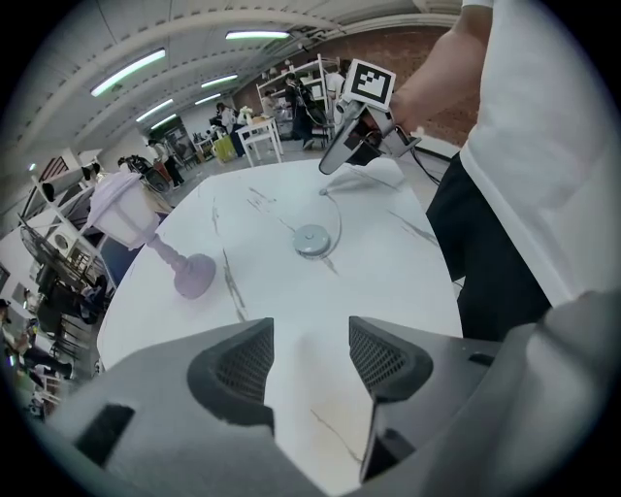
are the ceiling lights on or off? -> they're on
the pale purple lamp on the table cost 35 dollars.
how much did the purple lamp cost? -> 35 dollars
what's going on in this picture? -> a gripper faces a white marble-patterned table with a pale purple lamp and a small round grey object on it, while someone in a white shirt holds another device with a black and white marker over the far side.
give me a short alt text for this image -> fisheye view of a gripper over a white table in a busy workshop.
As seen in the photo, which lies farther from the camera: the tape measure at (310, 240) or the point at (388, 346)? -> the tape measure at (310, 240)
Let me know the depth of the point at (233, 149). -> roughly 130.2 inches
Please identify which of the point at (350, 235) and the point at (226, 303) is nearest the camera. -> the point at (226, 303)
